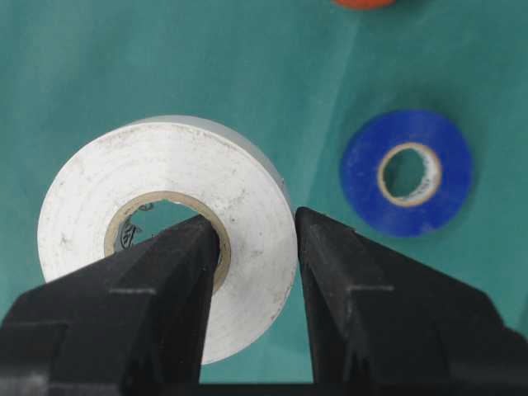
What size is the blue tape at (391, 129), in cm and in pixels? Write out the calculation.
Actual size ≈ 7.3 cm
Edge pixels: (346, 196), (467, 148)
Apparent size = √((467 − 346)² + (196 − 148)²) = 130 px
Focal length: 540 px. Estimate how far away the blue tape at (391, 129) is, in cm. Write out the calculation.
Depth = focal length × actual size ÷ apparent size = 540 × 7.3 ÷ 130 = 30.3 cm
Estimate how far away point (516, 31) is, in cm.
30.7
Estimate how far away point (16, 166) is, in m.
0.31
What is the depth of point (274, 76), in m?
0.30
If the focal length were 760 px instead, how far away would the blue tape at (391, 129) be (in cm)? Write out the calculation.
Depth = focal length × actual size ÷ apparent size = 760 × 7.3 ÷ 130 = 42.7 cm
